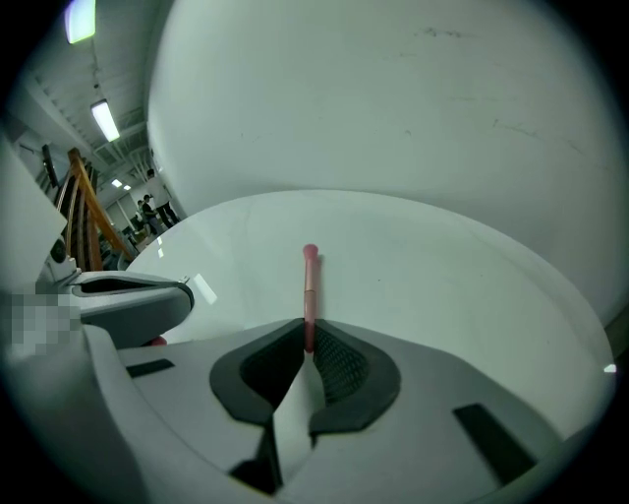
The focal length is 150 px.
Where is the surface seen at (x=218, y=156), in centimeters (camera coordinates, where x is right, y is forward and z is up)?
(-44.8, 57.3, 44.0)

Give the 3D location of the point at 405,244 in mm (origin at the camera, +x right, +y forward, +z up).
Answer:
(119, 172, 5)

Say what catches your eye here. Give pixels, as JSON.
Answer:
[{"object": "pink makeup stick", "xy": [309, 286]}]

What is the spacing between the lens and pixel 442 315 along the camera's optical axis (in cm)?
9.8

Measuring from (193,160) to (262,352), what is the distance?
1.267 m

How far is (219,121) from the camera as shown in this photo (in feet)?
1.414

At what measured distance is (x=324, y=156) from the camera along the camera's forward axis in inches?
12.73

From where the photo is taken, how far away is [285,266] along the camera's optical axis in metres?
0.185

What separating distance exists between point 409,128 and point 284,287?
32.7 cm

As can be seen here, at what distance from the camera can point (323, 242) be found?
207 mm

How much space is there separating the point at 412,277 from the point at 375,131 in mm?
271

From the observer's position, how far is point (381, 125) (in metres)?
0.216

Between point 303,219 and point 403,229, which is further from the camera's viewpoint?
point 303,219

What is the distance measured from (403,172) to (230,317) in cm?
36.4

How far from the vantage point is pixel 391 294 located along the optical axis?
5.01 inches

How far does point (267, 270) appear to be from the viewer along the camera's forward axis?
0.612ft

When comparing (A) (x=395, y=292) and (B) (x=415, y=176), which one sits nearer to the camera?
(A) (x=395, y=292)
